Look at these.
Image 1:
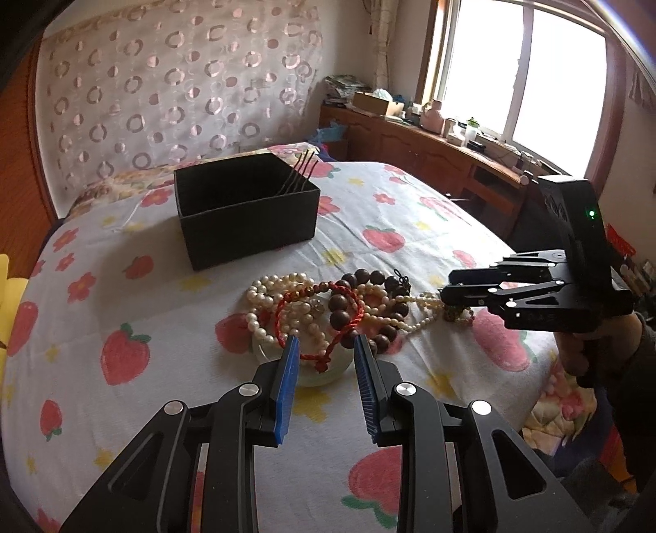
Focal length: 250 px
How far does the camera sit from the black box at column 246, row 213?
~19.7 cm
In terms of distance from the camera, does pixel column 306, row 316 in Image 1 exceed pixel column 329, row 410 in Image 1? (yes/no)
yes
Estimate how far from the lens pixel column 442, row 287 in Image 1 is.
~23.3 cm
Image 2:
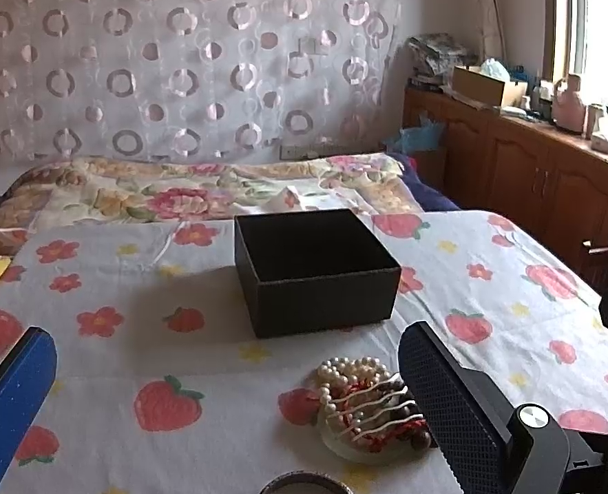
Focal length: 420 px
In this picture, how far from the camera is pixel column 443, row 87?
~207.3 cm
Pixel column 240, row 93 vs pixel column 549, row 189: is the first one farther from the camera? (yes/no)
yes
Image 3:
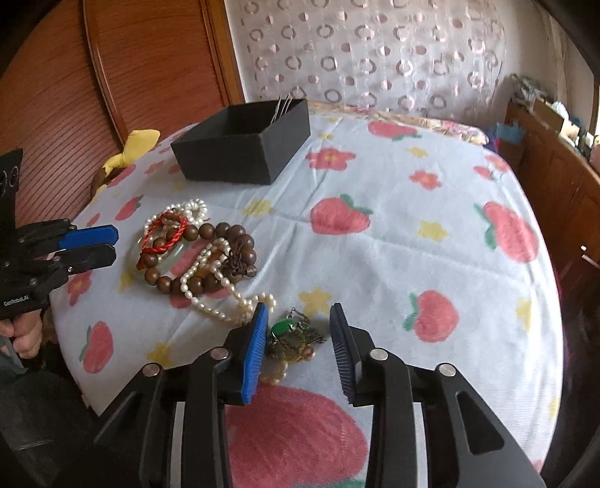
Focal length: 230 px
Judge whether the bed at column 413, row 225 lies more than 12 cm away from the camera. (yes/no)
yes
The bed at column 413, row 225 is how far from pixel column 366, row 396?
~14.1 cm
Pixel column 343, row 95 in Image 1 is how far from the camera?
~172.3 cm
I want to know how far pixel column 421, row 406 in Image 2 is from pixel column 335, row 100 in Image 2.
~231.7 cm
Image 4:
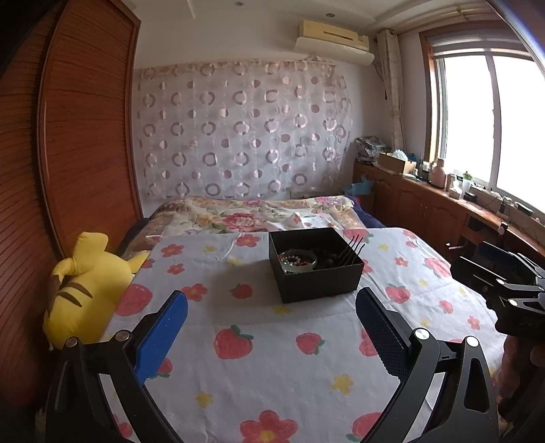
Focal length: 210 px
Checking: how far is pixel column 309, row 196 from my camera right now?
~230.0 cm
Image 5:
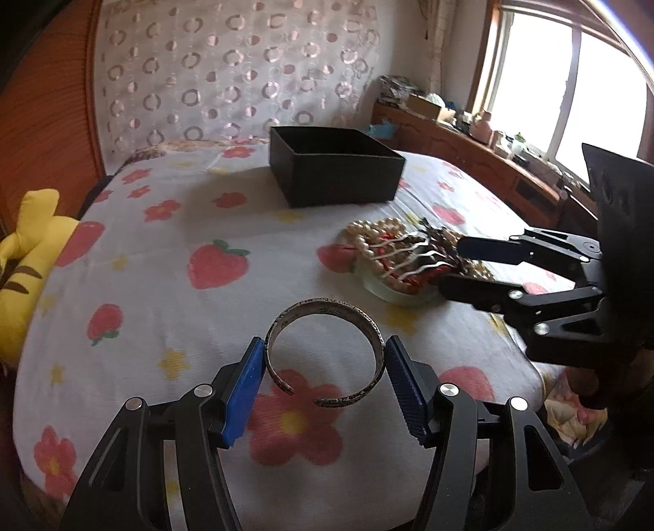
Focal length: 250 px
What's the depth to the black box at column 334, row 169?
~22.5 cm
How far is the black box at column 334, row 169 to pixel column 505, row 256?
~16.9 cm
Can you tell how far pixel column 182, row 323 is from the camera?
~14.0 cm
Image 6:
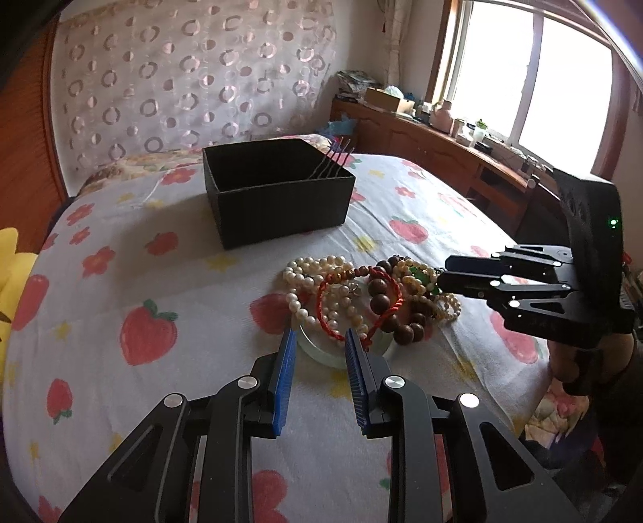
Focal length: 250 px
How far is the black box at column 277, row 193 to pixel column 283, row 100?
~208.1 cm
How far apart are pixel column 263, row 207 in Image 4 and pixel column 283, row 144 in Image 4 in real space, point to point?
~97.7 cm
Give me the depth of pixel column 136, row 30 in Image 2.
~179.4 cm
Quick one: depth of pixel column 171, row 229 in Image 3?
~16.5 cm
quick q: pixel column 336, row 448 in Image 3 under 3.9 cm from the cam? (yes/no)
no
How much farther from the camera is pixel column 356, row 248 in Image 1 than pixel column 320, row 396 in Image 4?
9.1 cm
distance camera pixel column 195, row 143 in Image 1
~160.0 cm
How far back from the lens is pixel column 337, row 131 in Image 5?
~31.0 cm
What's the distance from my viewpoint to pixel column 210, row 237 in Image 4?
~48.0 cm
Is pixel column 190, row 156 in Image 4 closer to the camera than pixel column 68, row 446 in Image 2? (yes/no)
no
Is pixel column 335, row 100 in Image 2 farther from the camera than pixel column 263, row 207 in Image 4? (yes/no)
yes
